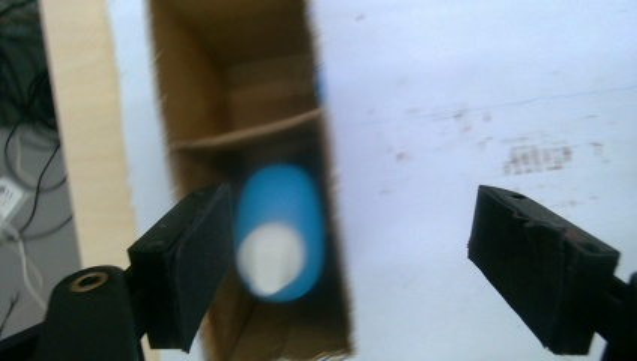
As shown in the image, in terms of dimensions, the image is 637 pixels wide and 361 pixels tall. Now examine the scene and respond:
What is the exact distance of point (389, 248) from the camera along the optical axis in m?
0.36

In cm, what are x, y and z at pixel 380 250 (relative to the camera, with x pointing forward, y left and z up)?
(36.2, -7.1, -7.8)

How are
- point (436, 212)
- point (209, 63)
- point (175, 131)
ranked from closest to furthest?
point (175, 131) → point (209, 63) → point (436, 212)

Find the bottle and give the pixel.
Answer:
(281,232)

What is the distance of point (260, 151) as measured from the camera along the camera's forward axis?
340 millimetres

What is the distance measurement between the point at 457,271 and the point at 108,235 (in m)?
0.40

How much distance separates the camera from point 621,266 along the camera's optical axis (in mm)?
357

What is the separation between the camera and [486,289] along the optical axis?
0.36 metres

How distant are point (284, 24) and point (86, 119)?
26.1cm

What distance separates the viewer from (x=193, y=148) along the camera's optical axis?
0.21m

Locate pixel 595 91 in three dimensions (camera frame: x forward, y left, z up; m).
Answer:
(0.349, -0.302, 0.096)

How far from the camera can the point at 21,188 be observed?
40.62 inches

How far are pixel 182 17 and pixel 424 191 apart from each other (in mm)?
281

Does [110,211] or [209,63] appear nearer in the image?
[209,63]

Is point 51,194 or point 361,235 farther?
point 51,194

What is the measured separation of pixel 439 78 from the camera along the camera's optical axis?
352mm

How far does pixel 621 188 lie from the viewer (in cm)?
35.3

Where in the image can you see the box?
(227, 91)

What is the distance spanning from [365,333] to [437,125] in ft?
0.81
